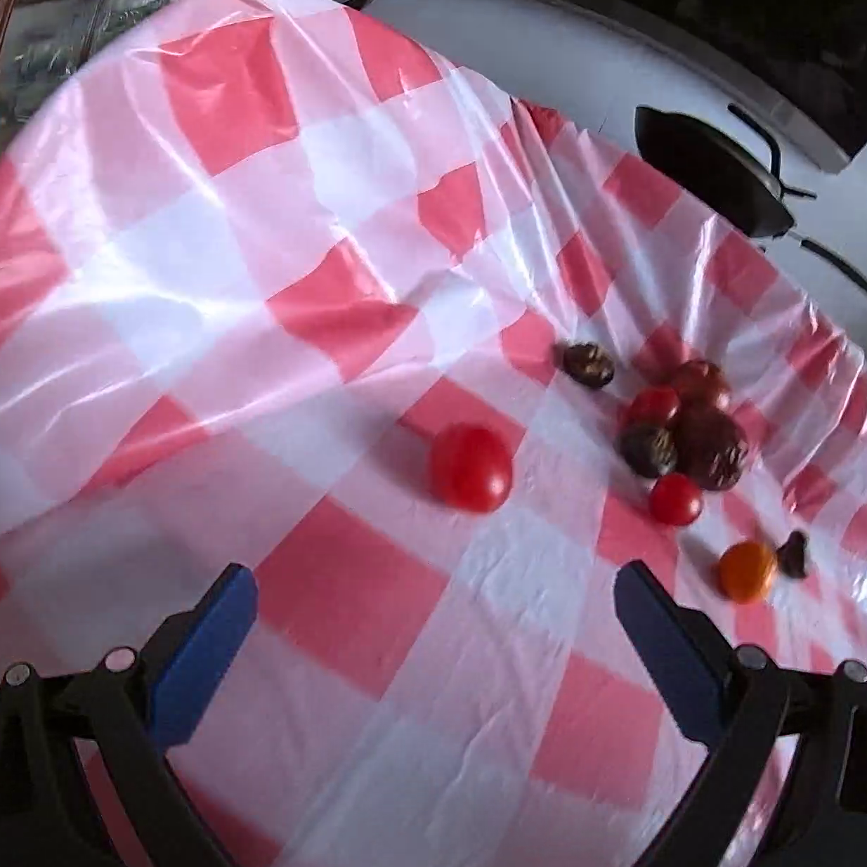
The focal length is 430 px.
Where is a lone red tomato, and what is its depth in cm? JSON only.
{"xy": [471, 467], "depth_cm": 16.9}
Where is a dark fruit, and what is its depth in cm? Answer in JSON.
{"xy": [587, 362], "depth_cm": 30.3}
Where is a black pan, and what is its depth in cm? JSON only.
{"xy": [712, 170], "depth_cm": 40.6}
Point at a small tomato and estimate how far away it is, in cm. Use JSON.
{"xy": [674, 497], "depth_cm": 22.2}
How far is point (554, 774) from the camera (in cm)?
11.5
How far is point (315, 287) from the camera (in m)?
0.175
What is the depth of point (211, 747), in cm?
8.7
